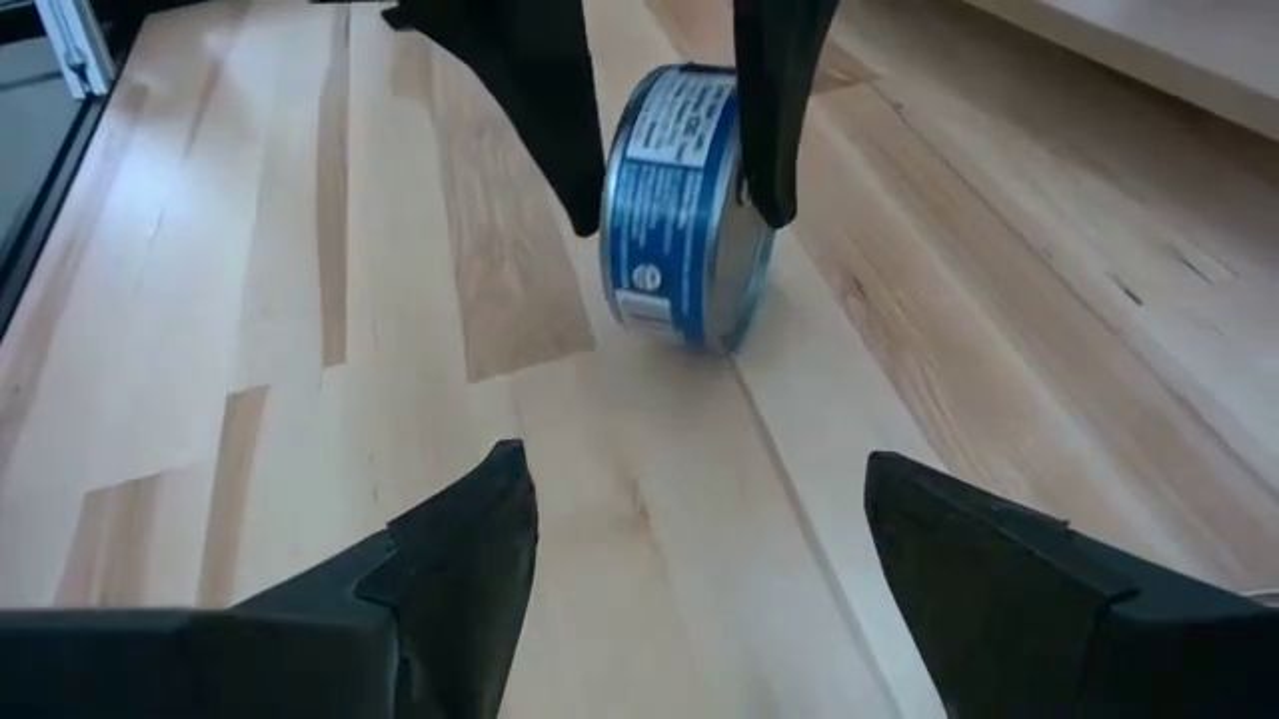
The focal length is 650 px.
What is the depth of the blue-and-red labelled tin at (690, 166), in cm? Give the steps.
Actual size ≈ 7.4 cm
Edges: (680, 342), (697, 67)
Size in pixels = √((697 - 680)² + (342 - 67)²) = 276 px
Distance from the camera = focal length · actual size / size in pixels = 650 · 7.4 / 276 = 17.4 cm
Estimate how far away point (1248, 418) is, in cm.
18.9
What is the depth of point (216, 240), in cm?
28.8
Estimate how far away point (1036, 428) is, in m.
0.194
